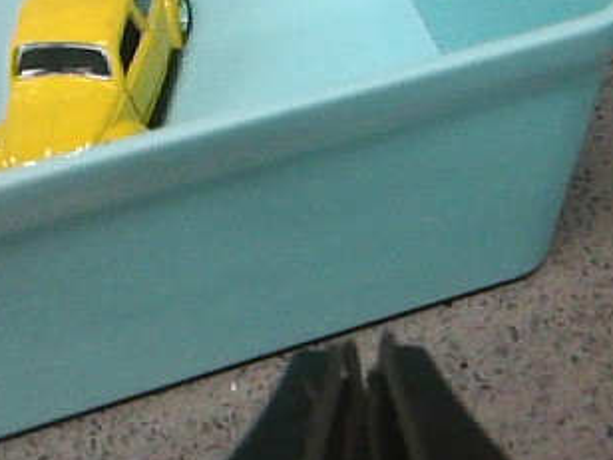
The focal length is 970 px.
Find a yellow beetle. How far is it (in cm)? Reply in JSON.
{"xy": [102, 26], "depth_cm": 29.1}
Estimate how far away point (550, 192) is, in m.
0.24
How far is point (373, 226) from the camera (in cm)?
22.2
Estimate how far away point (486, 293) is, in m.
0.27
